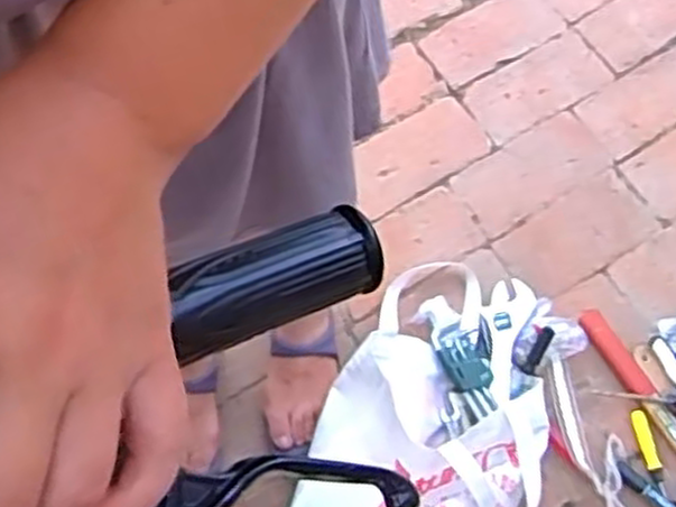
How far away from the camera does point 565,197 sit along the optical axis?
1.32 meters

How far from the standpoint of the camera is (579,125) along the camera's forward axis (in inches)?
53.87

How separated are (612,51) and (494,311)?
54.7cm

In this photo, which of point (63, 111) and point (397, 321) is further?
point (397, 321)

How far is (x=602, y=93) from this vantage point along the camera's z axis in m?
1.40

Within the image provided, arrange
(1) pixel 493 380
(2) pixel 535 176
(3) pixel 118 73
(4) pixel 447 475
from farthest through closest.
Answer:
(2) pixel 535 176, (1) pixel 493 380, (4) pixel 447 475, (3) pixel 118 73

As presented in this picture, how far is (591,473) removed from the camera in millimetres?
1131

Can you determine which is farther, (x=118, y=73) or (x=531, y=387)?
(x=531, y=387)

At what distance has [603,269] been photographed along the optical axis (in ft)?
4.20

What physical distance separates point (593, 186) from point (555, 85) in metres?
0.20

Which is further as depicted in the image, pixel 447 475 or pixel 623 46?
pixel 623 46

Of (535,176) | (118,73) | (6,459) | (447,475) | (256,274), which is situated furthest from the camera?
(535,176)

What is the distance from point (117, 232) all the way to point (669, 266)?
117.6 cm

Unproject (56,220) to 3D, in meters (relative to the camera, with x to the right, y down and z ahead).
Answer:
(-0.074, -0.009, 0.230)

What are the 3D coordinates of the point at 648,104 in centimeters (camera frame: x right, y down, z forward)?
(51.8, -24.8, 141.1)

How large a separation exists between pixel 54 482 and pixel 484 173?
3.835 ft

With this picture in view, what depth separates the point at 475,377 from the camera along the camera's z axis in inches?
45.28

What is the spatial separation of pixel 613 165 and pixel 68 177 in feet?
4.02

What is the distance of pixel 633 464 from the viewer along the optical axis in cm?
115.7

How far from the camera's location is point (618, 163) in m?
1.35

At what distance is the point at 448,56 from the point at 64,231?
127.7 cm

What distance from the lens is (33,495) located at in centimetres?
22.5

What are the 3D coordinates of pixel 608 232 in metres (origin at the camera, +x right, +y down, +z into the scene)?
(0.411, -0.032, 1.295)
